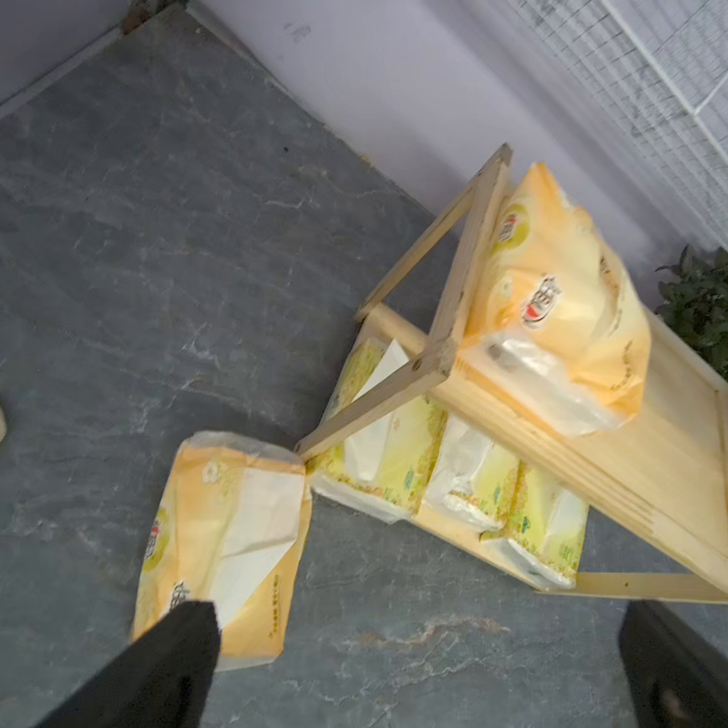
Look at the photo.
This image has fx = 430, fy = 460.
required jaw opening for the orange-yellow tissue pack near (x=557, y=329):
11 centimetres
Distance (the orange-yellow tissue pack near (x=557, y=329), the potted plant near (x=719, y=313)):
40 centimetres
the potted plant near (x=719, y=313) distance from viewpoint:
49 centimetres
